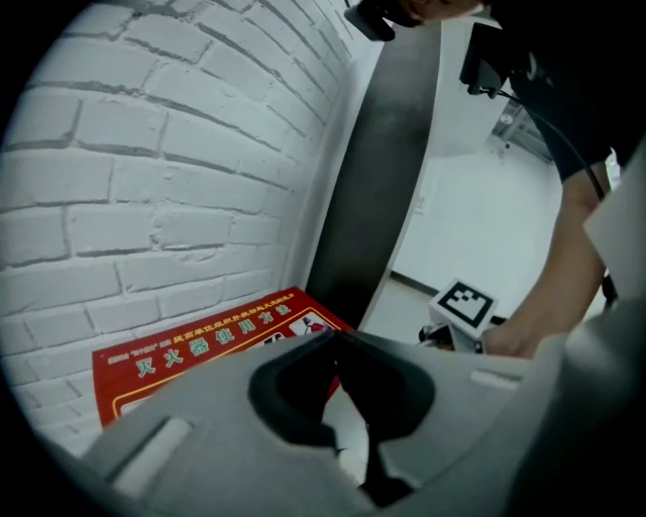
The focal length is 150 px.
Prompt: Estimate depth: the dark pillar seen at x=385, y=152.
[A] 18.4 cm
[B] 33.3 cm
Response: B

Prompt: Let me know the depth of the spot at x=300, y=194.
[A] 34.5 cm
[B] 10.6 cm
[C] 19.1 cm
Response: A

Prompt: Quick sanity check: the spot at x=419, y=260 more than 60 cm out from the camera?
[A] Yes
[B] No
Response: A

